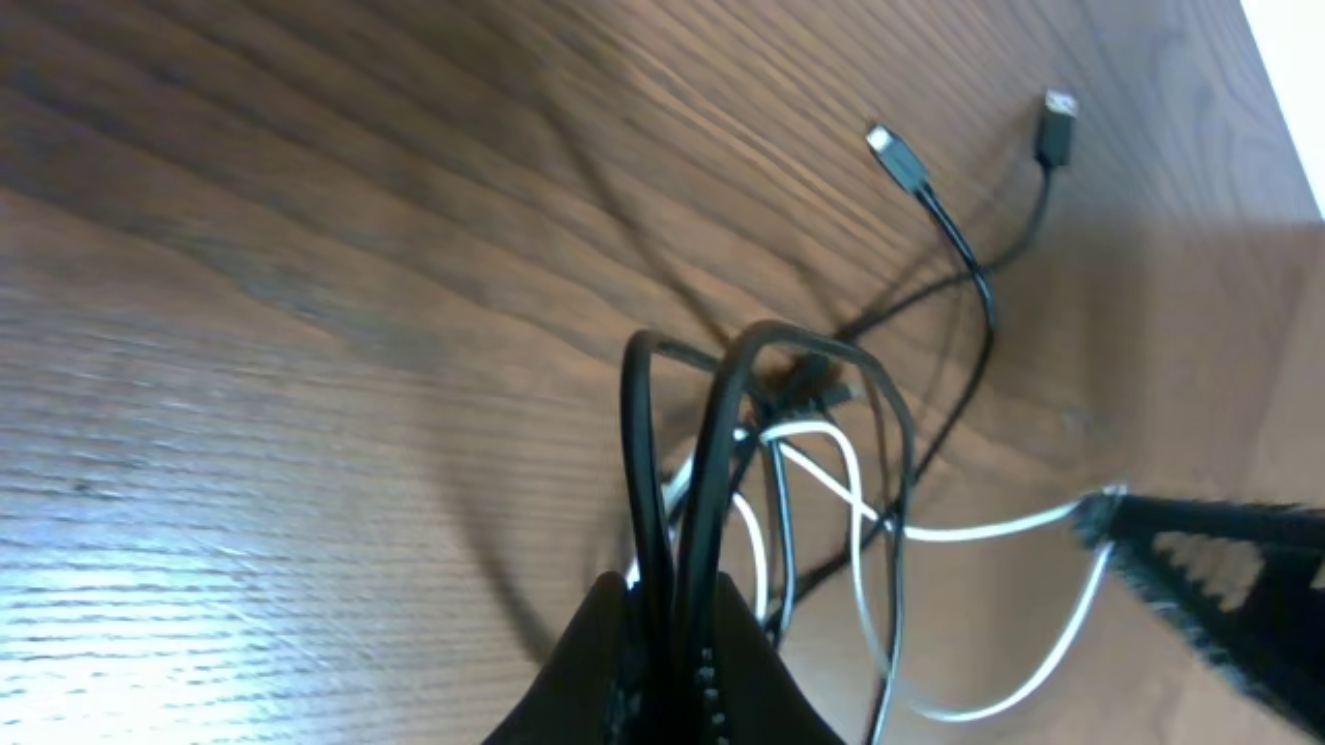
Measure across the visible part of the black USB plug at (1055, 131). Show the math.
Actual size ≈ 3.7 cm
Opposite edges: (1049, 169), (1063, 91)
Size in pixels = √((1063 - 1049)² + (169 - 91)²) = 79 px
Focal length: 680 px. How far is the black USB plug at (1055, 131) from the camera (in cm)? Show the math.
Distance from the camera = focal length × actual size / size in pixels = 680 × 3.7 / 79 = 31.8 cm
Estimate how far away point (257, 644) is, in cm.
15.0
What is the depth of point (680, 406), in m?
0.213
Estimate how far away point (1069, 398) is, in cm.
40.0
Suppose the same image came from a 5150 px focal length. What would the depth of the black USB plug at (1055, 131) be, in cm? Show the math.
Distance from the camera = focal length × actual size / size in pixels = 5150 × 3.7 / 79 = 241.2 cm
